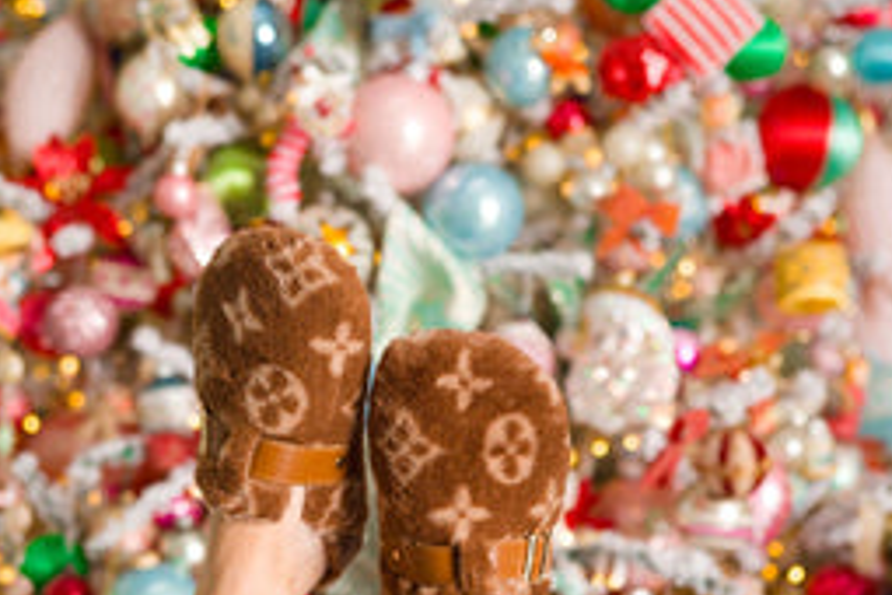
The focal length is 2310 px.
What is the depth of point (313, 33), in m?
2.069
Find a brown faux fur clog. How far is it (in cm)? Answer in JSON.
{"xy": [285, 383], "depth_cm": 160.6}
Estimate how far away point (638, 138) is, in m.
2.049
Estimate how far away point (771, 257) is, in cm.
214.1
